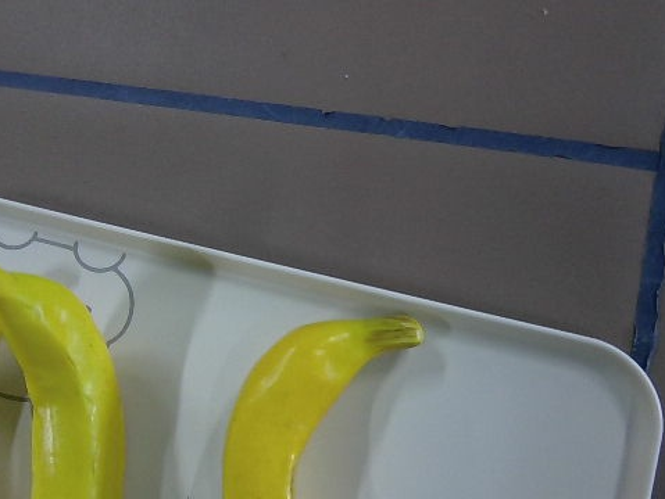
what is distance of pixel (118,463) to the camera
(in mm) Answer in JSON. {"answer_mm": 299}
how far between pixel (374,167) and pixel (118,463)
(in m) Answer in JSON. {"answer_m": 0.19}
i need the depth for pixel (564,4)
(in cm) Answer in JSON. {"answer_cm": 33}
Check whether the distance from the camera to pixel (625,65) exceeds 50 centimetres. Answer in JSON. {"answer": false}
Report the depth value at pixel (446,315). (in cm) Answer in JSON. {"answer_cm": 30}
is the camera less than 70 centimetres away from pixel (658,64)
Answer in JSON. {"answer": true}
